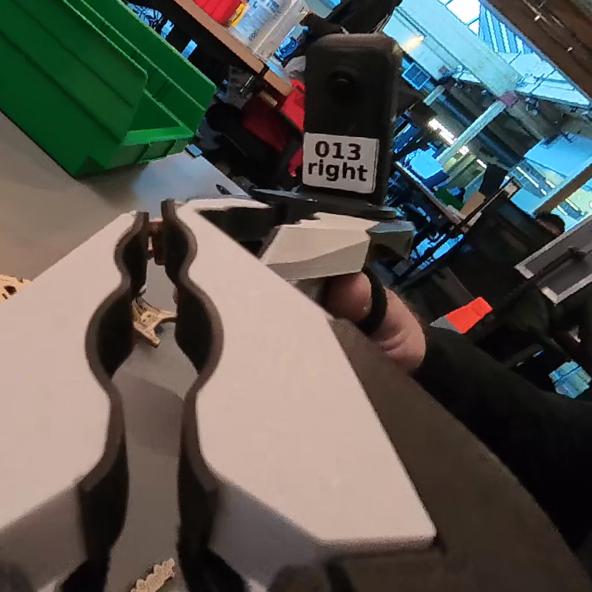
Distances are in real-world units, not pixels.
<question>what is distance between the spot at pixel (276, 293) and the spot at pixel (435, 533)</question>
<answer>1.8 inches</answer>
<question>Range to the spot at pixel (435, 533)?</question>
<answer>2.8 inches</answer>
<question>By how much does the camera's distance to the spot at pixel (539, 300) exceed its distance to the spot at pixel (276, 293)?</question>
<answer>86.0 inches</answer>
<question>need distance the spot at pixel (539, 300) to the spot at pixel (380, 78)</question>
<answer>84.3 inches</answer>
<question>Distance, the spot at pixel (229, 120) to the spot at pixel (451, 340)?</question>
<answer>85.0 inches</answer>
